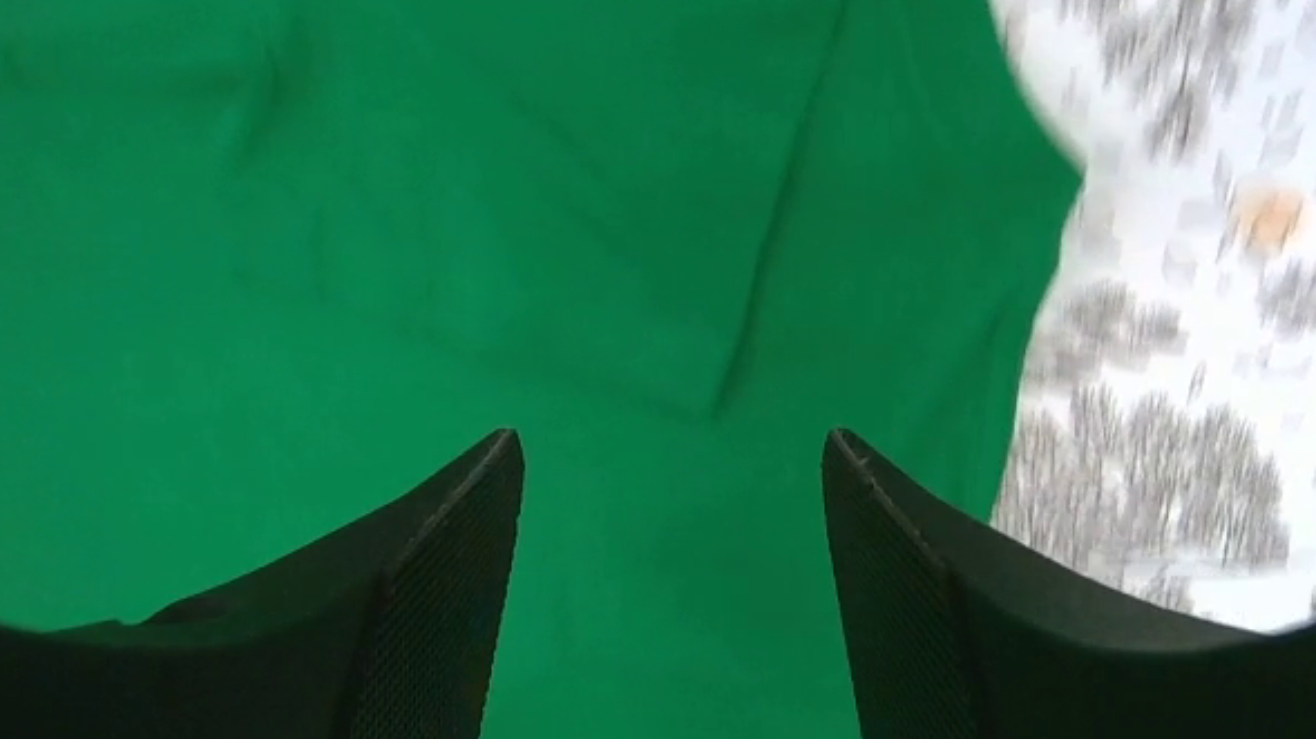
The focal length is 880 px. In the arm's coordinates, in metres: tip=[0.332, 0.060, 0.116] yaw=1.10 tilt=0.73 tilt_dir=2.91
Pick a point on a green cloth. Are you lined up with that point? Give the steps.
Green cloth: at (405, 123)
Where the gripper would land if lowered straight down: (749, 343)
Offset right in the picture ≈ -0.101 m
Offset up in the picture ≈ 0.062 m
Picture right, in the arm's axes = (cos(yaw), sin(yaw)) = (cos(1.10), sin(1.10)) = (0.454, 0.891)
Picture up, in the arm's axes = (-sin(yaw), cos(yaw)) = (-0.891, 0.454)
Move = offset right * picture right + offset up * picture up = -0.101 * (0.454, 0.891) + 0.062 * (-0.891, 0.454) = (-0.101, -0.062) m
Target = tip + move = (0.332, 0.060) + (-0.101, -0.062) = (0.231, -0.002) m
Distance to move = sqrt((-0.101)^2 + (-0.062)^2) = 0.119 m
Lined up (within 0.02 m)? 0.119 >= 0.02, so no
